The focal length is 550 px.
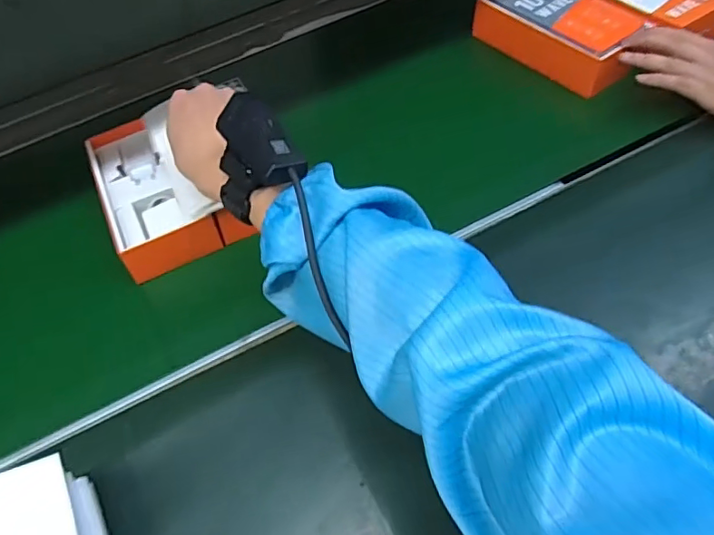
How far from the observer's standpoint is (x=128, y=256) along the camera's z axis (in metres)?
0.494

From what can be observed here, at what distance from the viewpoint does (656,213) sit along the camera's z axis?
564mm

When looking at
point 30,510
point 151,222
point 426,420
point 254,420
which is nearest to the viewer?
point 426,420

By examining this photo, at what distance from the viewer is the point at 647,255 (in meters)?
0.551

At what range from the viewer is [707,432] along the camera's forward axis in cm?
23.0

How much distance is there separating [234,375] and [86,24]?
1105mm

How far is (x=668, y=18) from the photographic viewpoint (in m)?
0.655

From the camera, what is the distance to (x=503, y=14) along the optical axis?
0.686 metres

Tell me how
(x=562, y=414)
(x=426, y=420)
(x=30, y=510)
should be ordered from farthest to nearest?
1. (x=30, y=510)
2. (x=426, y=420)
3. (x=562, y=414)

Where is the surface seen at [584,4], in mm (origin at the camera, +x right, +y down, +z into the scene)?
(265, -314, 674)

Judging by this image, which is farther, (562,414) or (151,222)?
(151,222)

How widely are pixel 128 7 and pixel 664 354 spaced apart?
4.161 ft

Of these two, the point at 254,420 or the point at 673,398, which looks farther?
the point at 254,420

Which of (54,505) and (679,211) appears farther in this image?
(679,211)

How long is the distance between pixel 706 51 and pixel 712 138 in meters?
0.087

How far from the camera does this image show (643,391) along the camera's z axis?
0.753ft

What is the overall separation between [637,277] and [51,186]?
1.183 metres

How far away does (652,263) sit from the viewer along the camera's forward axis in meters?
0.548

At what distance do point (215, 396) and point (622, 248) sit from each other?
40.4 cm

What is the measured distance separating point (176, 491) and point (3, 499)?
130 millimetres

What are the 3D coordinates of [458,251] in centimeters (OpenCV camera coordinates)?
(5.5, -0.9, 31.6)

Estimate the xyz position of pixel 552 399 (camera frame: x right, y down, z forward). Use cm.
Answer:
(7.7, 5.3, 23.9)

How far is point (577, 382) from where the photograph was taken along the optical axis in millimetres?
236
